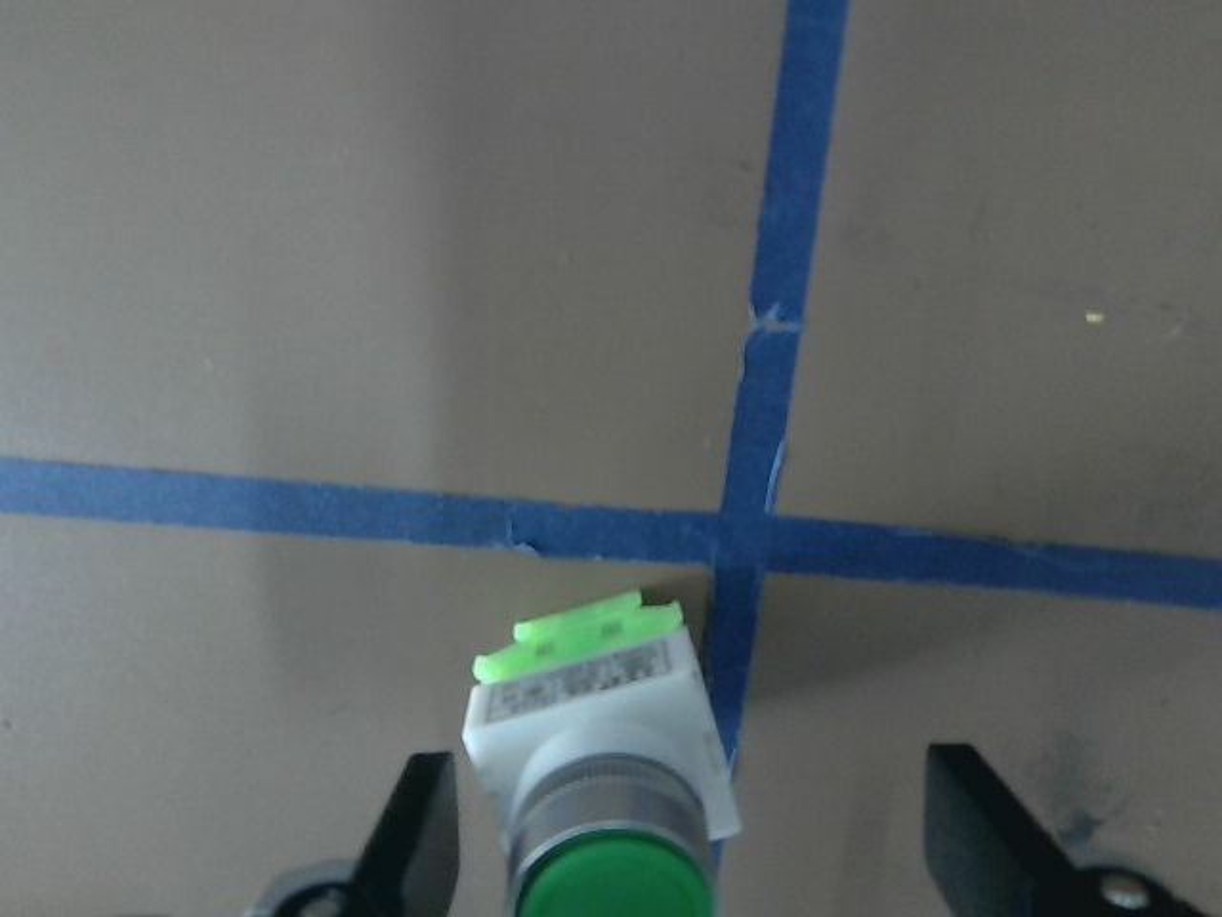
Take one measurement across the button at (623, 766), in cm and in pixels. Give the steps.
Physical span ≈ 3.5 cm
Edges: (496, 800), (721, 741)
Span in pixels = √((721 - 496)² + (800 - 741)²) = 233 px
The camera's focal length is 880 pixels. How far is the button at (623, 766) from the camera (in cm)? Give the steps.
Distance = focal length × physical span / span in pixels = 880 × 3.5 / 233 = 13.2 cm
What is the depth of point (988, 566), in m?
0.165
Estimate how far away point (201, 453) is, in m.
0.151
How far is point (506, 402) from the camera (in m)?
0.152
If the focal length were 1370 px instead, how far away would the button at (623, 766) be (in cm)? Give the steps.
Distance = focal length × physical span / span in pixels = 1370 × 3.5 / 233 = 20.6 cm
